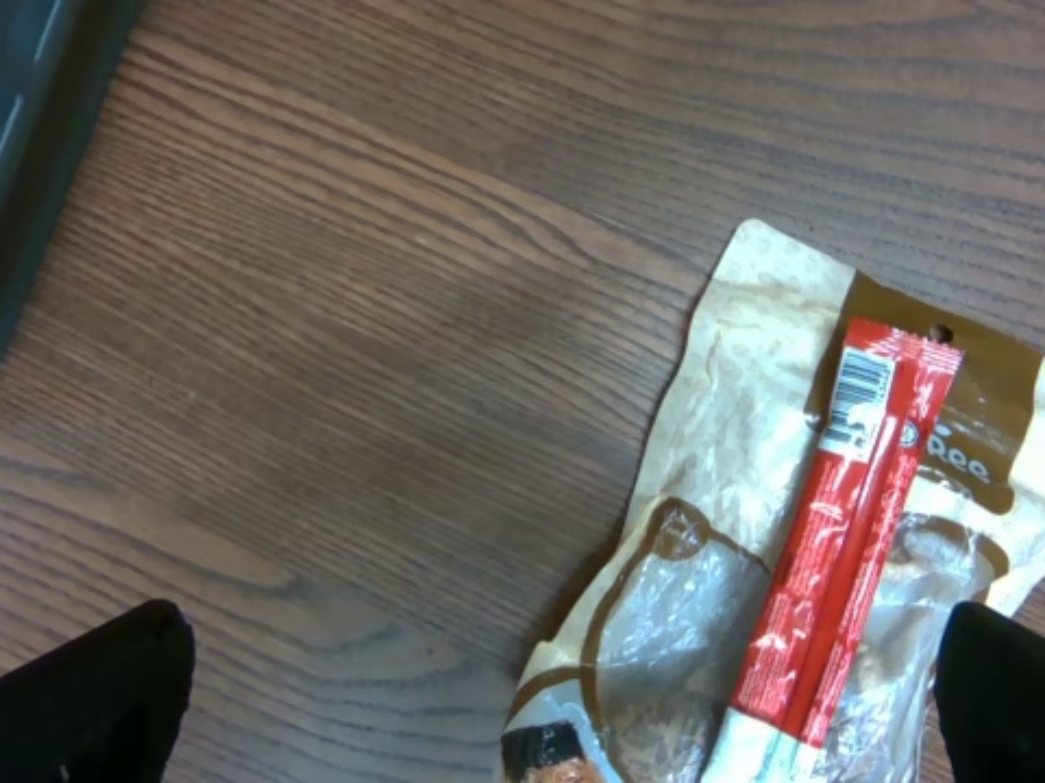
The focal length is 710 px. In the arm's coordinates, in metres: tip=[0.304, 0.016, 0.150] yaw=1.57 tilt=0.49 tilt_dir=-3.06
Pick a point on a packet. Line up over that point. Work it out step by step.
Packet: pixel (1019, 501)
Spot straight below the gripper: (572, 502)
Offset right in the image ~ 0.143 m
Offset up in the image ~ 0.005 m
Image right, in the arm's axes = (cos(yaw), sin(yaw)) = (cos(1.57), sin(1.57)) = (0.001, 1.000)
Image up, in the arm's axes = (-sin(yaw), cos(yaw)) = (-1.000, 0.001)
Move = offset right * image right + offset up * image up = 0.143 * (0.001, 1.000) + 0.005 * (-1.000, 0.001) = (-0.005, 0.143) m
New position = tip + move = (0.304, 0.016) + (-0.005, 0.143) = (0.299, 0.159) m
Length of the move = sqrt((-0.005)**2 + 0.143**2) = 0.143 m
Lined up before the move (within 0.02 m)? 0.143 >= 0.02, so no
